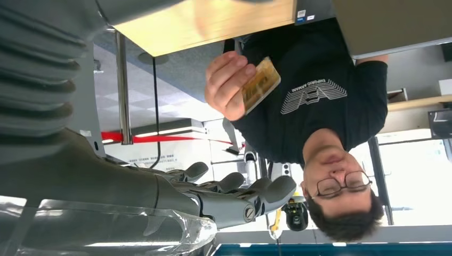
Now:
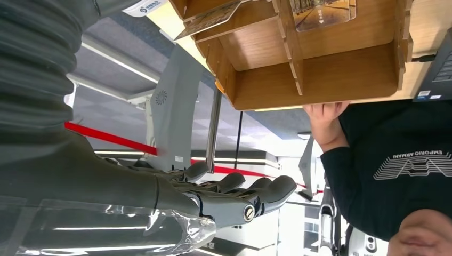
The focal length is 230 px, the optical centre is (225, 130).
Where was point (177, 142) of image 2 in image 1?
[78, 116]
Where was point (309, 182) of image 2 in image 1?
[235, 139]
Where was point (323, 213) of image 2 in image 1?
[247, 160]
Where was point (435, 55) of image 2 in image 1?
out of view
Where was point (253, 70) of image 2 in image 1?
out of view
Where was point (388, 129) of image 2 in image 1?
[285, 65]
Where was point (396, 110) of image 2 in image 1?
[290, 46]
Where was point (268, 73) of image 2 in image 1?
out of view
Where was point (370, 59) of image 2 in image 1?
out of view
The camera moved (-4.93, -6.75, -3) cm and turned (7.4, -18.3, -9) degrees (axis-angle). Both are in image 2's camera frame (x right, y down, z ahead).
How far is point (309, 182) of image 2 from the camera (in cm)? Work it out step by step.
Match in image 1: (235, 139)
Lens distortion: small
With the camera's turn undone = (235, 139) rotated by (-7.4, 18.3, 9) degrees = (309, 179)
Shift in y = 179 - 182 = -3 px, too small to triangulate
Depth ≈ 339.7 cm
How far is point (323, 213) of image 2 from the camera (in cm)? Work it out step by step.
Match in image 1: (247, 160)
Lens distortion: small
With the camera's turn undone = (247, 160) rotated by (-7.4, 18.3, 9) degrees = (320, 205)
Shift in y = 205 - 213 = -8 px, too small to triangulate
Depth ≈ 177.1 cm
